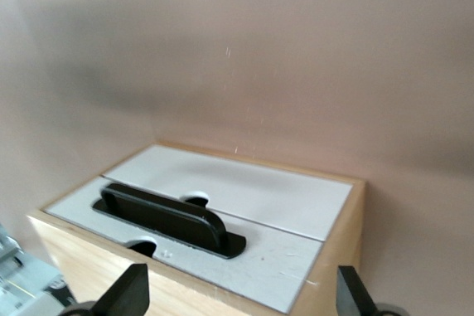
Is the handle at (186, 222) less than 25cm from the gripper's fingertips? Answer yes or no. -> yes
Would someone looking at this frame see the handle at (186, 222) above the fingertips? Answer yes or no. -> Yes.
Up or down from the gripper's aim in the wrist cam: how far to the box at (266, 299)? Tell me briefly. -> Looks like 5.7cm down.
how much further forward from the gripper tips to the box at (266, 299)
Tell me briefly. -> 7.0cm more.
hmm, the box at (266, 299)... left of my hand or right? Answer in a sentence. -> For the box at (266, 299), it's right.
